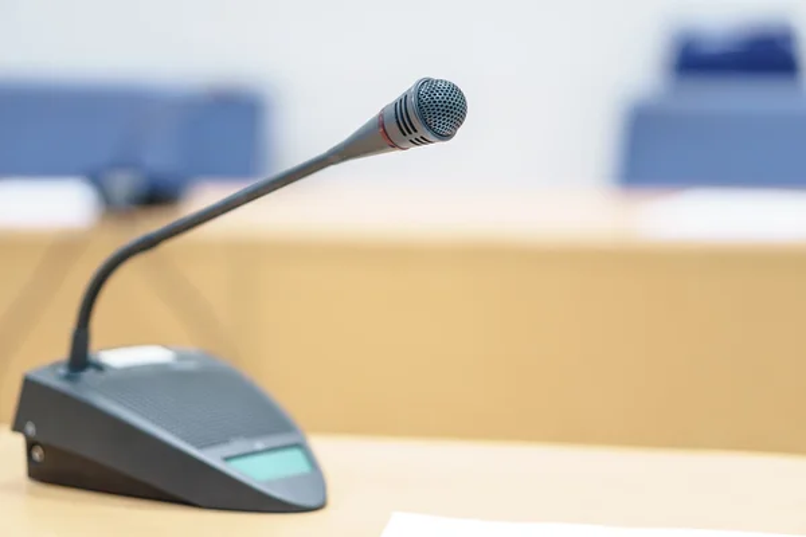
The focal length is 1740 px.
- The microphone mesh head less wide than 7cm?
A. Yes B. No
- A
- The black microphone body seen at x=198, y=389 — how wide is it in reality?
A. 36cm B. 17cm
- B
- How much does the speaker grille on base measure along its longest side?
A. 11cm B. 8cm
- A
